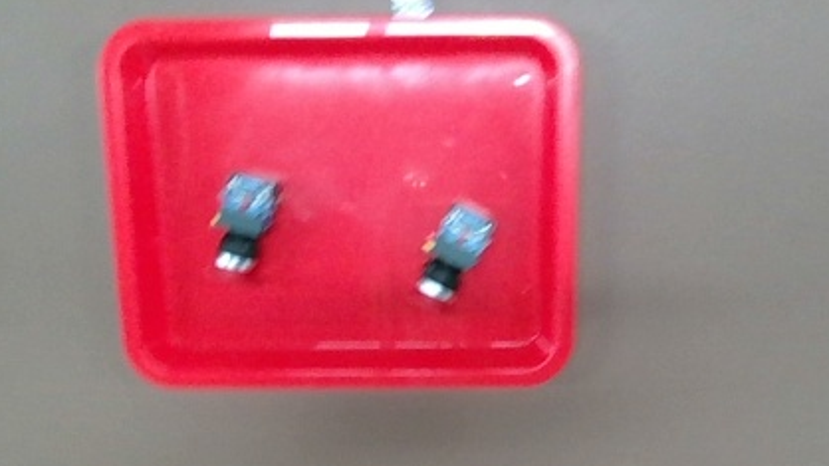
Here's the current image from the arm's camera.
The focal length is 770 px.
**Question:** Does the red tray have a width larger than 70cm? (Y/N)
**Answer:** N

**Question:** How far does the camera sit from the red tray? Give it in centimeters.
**Answer:** 59.1cm

